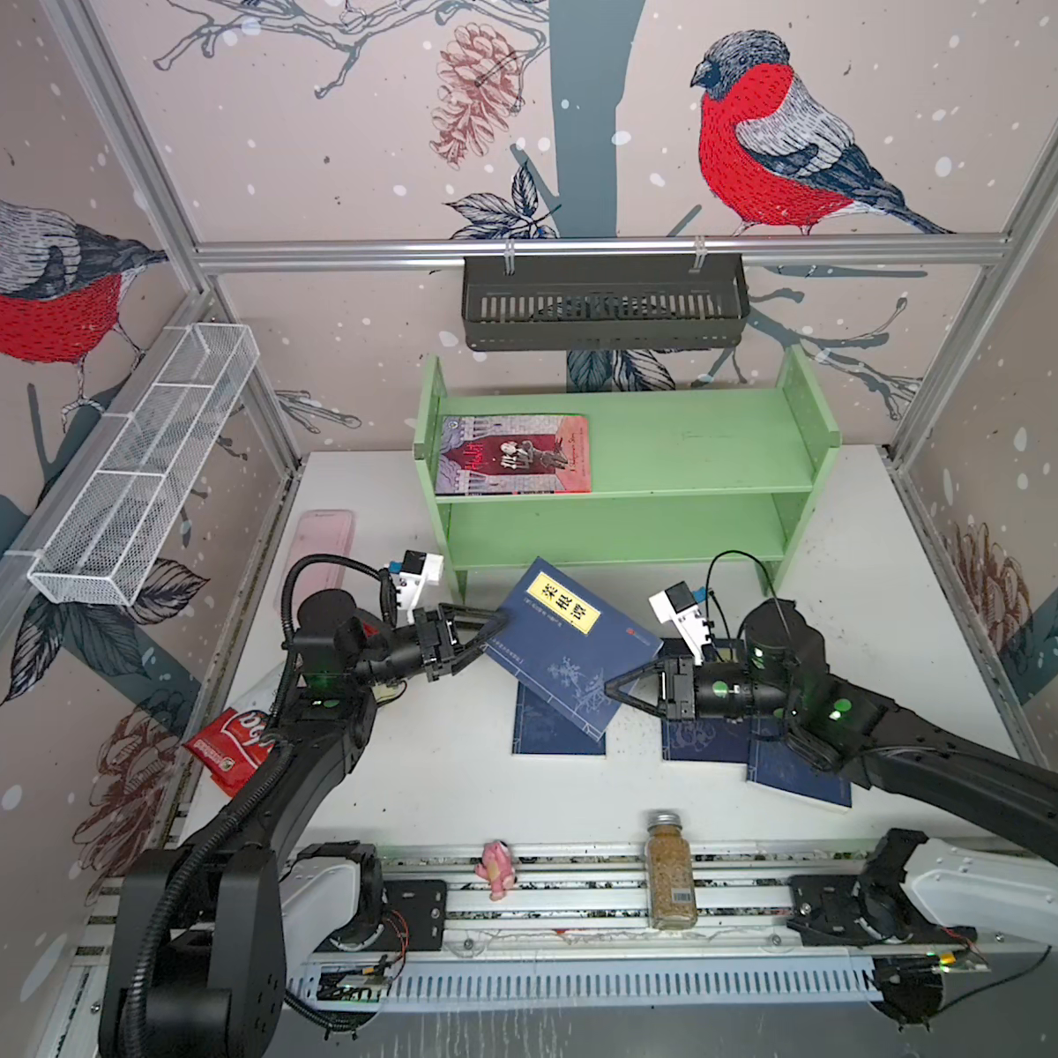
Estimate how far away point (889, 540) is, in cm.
109.9
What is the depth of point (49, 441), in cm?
71.3
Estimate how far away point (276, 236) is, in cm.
92.3
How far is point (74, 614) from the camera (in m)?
0.743
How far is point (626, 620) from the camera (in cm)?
72.8
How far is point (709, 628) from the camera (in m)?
0.700
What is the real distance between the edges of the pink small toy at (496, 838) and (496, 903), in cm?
6.8
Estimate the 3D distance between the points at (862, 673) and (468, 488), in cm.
64.0
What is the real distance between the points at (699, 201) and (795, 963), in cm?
97.4
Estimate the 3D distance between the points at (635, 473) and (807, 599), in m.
0.410
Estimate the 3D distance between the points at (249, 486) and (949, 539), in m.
1.238
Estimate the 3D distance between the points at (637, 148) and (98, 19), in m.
0.651
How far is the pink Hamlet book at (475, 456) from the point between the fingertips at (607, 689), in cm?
33.9
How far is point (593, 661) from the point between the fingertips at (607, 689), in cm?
3.4
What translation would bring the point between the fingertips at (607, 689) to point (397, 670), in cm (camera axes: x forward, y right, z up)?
-1.7, -22.8, 2.5
